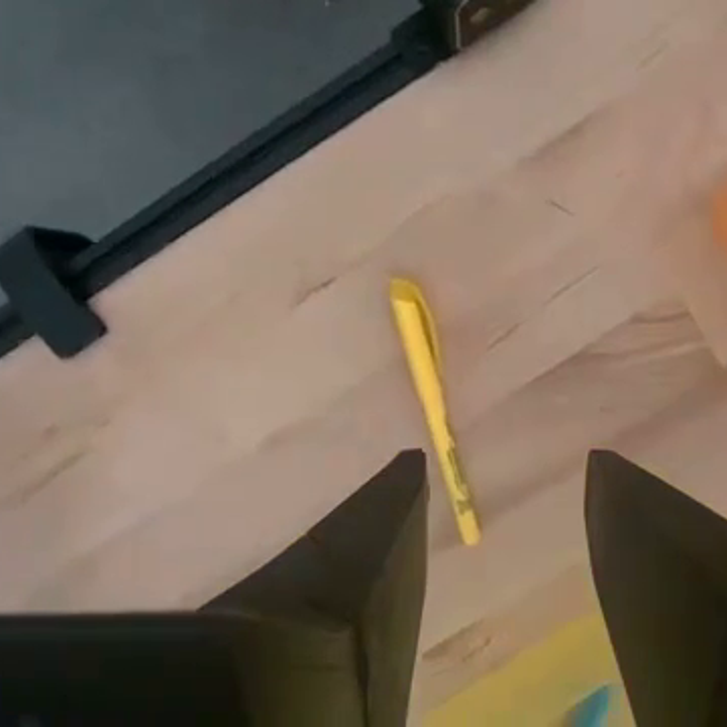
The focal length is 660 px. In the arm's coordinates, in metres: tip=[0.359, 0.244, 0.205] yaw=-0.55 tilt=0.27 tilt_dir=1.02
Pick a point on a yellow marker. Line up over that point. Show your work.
Yellow marker: at (437, 410)
Where the gripper would land: (470, 366)
Gap right in the image ≈ -0.017 m
Gap up in the image ≈ -0.021 m
Image right, in the arm's axes = (cos(yaw), sin(yaw)) = (cos(-0.55), sin(-0.55)) = (0.853, -0.523)
Image up, in the arm's axes = (-sin(yaw), cos(yaw)) = (0.523, 0.853)
Move = gap right × image right + gap up × image up = -0.017 × (0.853, -0.523) + (-0.021) × (0.523, 0.853) = (-0.025, -0.009) m
Target = tip + move = (0.359, 0.244) + (-0.025, -0.009) = (0.334, 0.235) m
Length of the move = √((-0.025)² + (-0.009)²) = 0.027 m
Lined up to begin with (within 0.02 m)? 0.027 ≥ 0.02, so no
